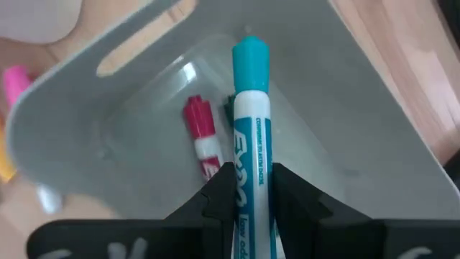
What planar nudge makes the fingers point straight at the teal marker at (251, 122)?
(A) 0.2 cm to the left, then 2.6 cm up
(B) 0.2 cm to the left, then 2.6 cm down

(A)

In image terms, is the pink marker at (201, 137) left of the end effector?
(A) Yes
(B) No

(A)

Is the pink marker at (201, 137) beyond where the jaws end up after a 11 cm advance along their pointing direction?
(A) Yes
(B) No

(B)

Give the depth of the teal marker at (251, 122) relative to the camera.
(A) 9.4 cm
(B) 1.8 cm
(C) 5.4 cm
(D) 3.1 cm

(A)

